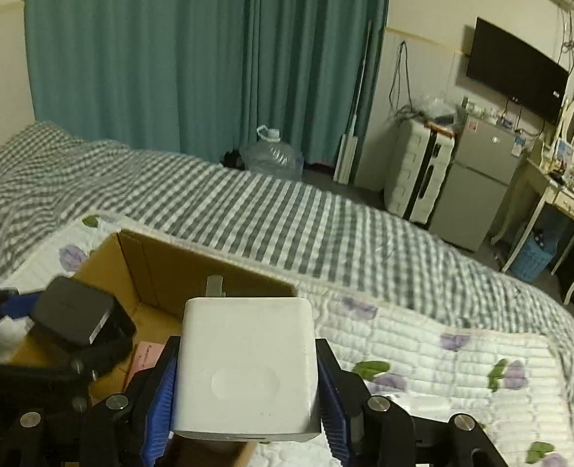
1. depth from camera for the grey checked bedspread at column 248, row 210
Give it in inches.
17.5 inches
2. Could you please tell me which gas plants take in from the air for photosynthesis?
Plants take in carbon dioxide for photosynthesis.
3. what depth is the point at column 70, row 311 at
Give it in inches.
6.0 inches
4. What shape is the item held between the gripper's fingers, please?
Square with rounded corners
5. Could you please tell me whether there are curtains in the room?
Yes, there are curtains hanging at the back of the room.
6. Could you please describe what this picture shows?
A black gripper holds a white, rounded square object over an open cardboard box on a bed with a flowered quilt, with curtains, a small fridge and a wall-mounted screen in the background.
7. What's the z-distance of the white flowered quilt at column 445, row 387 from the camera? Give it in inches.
11.5 inches
